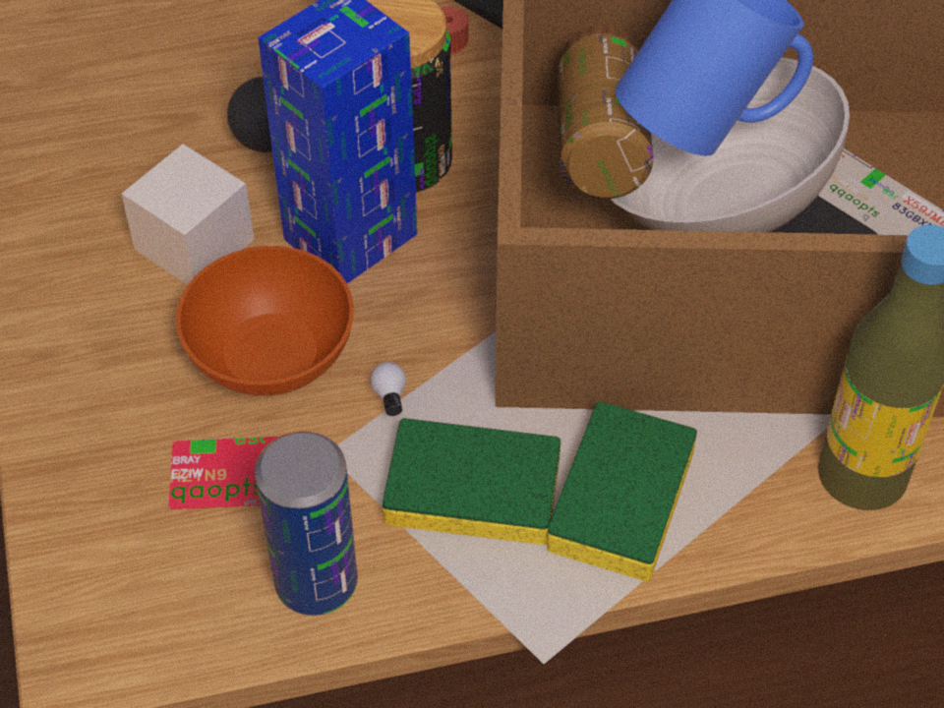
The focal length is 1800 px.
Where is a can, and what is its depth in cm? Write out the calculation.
Location: (308, 521)
Opposite edges: (265, 530), (351, 516)
Size in pixels = √((351 - 265)² + (530 - 516)²) = 87 px
Actual size ≈ 5.1 cm
Depth = focal length · actual size / size in pixels = 1800 · 5.1 / 87 = 105.5 cm
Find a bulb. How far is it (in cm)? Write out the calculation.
Location: (388, 385)
Opposite edges: (384, 405), (390, 363)
Size in pixels = √((390 - 384)² + (405 - 363)²) = 42 px
Actual size ≈ 2.9 cm
Depth = focal length · actual size / size in pixels = 1800 · 2.9 / 42 = 124.3 cm
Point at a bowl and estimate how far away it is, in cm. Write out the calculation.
Location: (265, 320)
Opposite edges: (176, 321), (352, 321)
Size in pixels = 352 - 176 = 176 px
Actual size ≈ 11.9 cm
Depth = focal length · actual size / size in pixels = 1800 · 11.9 / 176 = 121.7 cm
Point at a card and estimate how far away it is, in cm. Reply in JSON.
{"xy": [214, 472], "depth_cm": 119.5}
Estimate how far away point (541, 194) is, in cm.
134.2
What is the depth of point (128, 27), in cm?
145.7
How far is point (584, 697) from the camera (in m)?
1.84
